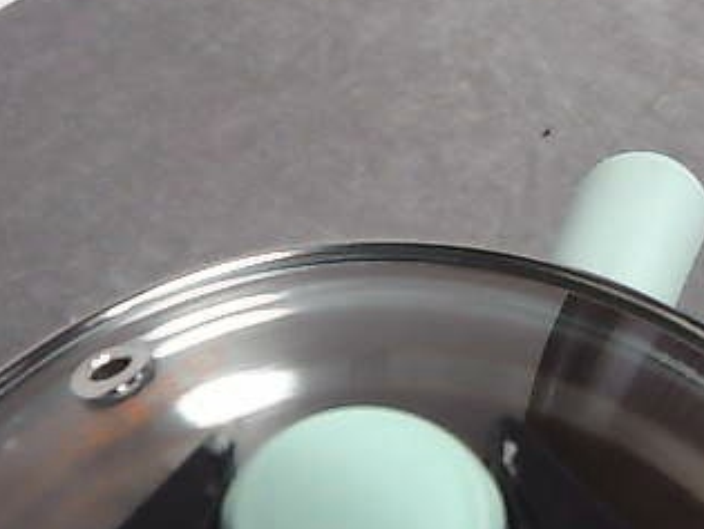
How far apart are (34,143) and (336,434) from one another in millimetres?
374

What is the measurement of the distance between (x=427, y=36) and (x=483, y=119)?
0.229 ft

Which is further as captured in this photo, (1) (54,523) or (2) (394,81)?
(2) (394,81)

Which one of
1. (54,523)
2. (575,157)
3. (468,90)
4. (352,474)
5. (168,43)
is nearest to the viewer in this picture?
(352,474)

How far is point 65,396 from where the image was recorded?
17.6cm

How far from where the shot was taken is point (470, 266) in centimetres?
18.6

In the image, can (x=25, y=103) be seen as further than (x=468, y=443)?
Yes

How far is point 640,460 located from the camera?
0.174 metres

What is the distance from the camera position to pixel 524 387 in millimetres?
177

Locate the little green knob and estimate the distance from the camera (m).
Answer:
[363, 518], 0.104 m

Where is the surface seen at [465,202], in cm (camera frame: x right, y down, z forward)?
(4.7, -2.6, 41.3)

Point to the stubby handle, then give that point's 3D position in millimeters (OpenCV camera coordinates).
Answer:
(631, 224), at (62, -9, 225)

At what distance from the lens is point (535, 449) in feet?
0.377

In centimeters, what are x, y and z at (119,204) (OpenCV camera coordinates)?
(-9.6, -2.5, 42.2)

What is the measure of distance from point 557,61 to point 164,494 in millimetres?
406

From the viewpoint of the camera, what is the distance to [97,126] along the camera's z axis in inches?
18.06

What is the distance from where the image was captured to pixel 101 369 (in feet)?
0.585

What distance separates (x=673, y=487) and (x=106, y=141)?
336mm

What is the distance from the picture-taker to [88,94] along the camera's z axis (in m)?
0.475
